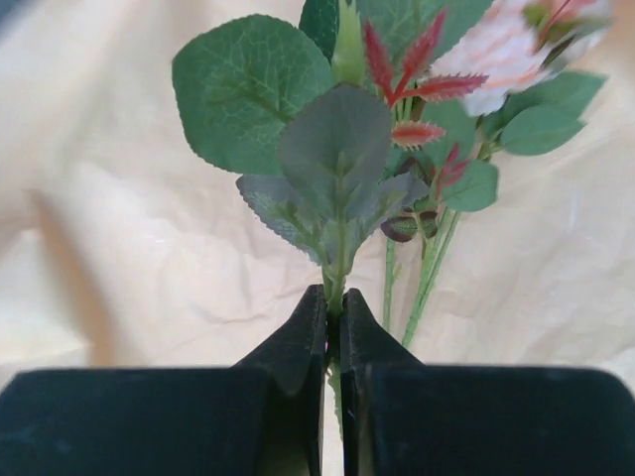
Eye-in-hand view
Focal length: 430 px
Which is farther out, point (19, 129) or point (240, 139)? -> I think point (19, 129).
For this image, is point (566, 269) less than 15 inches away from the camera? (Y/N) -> Y
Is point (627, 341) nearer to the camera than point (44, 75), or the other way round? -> Point (627, 341).
